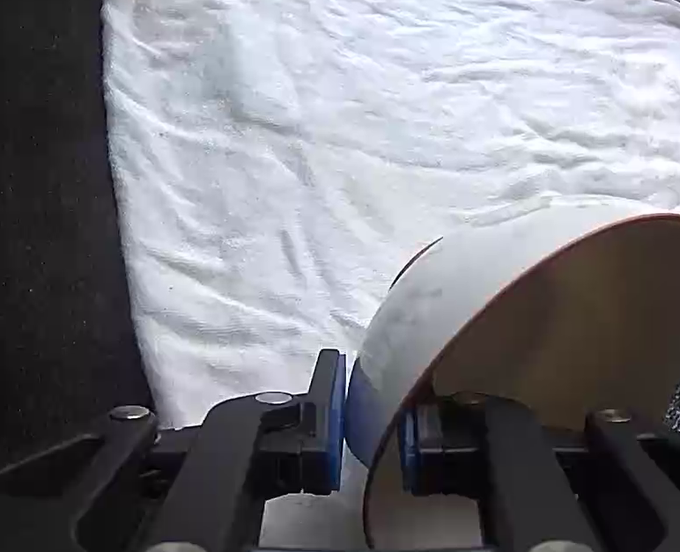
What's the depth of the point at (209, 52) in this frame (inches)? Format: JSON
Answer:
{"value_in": 9.2}
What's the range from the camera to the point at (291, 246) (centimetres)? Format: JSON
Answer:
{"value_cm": 21.4}
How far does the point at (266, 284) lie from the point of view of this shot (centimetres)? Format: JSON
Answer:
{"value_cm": 20.7}
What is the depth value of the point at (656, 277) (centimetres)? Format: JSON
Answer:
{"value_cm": 14.3}
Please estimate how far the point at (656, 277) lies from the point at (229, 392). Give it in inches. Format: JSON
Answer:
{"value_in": 4.7}
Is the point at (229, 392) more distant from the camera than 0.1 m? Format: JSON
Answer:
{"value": true}
